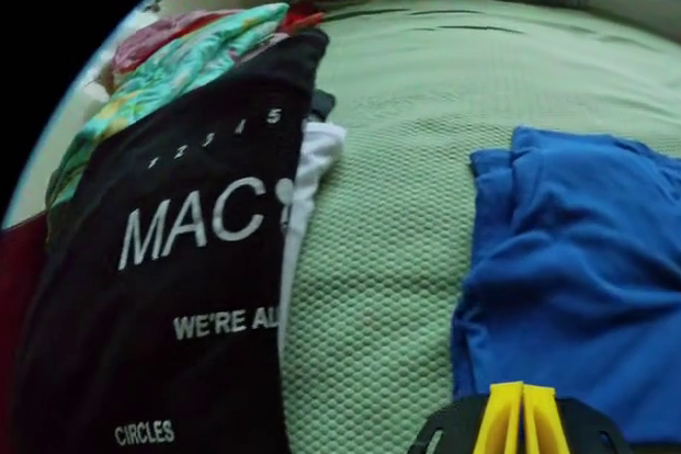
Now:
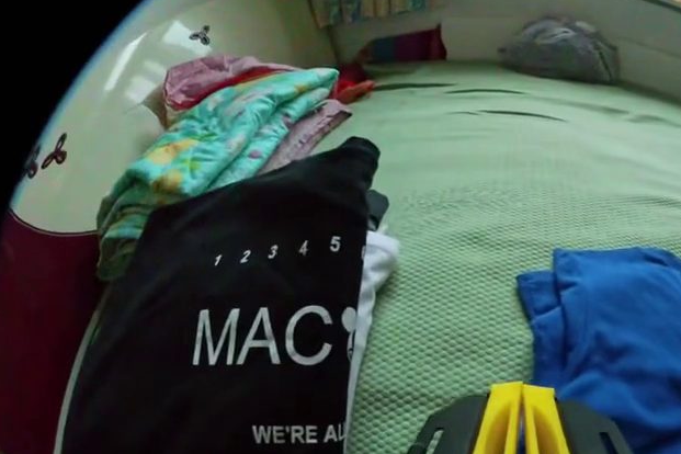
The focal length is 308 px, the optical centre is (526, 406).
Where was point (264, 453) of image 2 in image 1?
[188, 350]
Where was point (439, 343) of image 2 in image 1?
[387, 222]
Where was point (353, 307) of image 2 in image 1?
[290, 180]
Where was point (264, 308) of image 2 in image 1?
[195, 192]
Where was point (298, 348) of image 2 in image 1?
[227, 224]
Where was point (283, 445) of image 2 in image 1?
[208, 338]
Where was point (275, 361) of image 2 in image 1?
[202, 243]
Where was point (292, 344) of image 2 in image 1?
[220, 222]
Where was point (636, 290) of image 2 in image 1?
[607, 168]
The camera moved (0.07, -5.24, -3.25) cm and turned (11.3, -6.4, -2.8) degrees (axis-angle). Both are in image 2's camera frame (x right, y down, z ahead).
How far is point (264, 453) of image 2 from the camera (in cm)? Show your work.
Match in image 1: (188, 350)
Lens distortion: too large to triangulate
Depth by eye: about 17.7 cm
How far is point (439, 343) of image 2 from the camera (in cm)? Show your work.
Match in image 1: (387, 222)
Lens distortion: too large to triangulate
Depth by eye: about 29.1 cm
